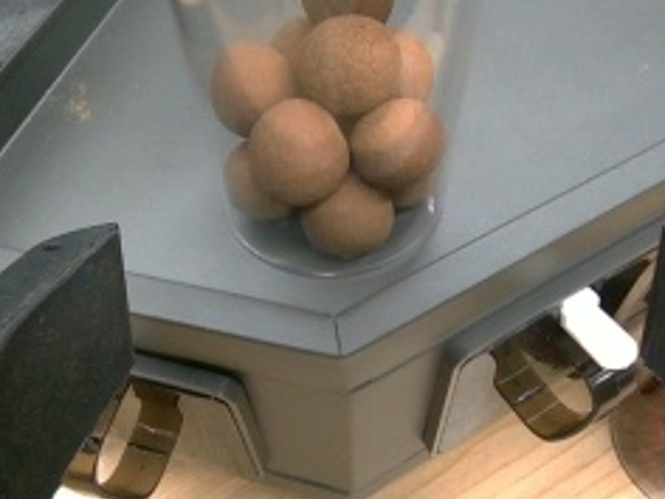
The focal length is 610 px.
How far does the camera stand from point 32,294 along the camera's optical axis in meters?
0.072

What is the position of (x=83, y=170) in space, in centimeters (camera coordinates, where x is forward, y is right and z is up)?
(21.6, -8.9, 2.8)

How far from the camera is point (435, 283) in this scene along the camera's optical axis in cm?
12.9

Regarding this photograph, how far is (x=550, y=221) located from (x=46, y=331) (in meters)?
0.105

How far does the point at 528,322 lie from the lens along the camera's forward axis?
0.486 ft

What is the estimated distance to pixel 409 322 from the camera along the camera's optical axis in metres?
0.126

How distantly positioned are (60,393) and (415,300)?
0.238 ft

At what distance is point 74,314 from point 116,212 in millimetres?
133

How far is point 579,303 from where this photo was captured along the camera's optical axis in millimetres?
150

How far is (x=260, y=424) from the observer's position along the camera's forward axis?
165 millimetres

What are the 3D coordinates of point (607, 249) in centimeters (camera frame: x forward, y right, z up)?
(15.0, 6.7, 0.0)

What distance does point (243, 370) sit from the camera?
136mm

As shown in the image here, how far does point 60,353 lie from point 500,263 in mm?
89

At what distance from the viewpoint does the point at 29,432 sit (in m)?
0.070

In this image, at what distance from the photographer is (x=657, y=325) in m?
0.097

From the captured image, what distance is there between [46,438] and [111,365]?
1.8 cm

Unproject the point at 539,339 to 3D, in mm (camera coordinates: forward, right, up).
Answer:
(155, 52, -23)
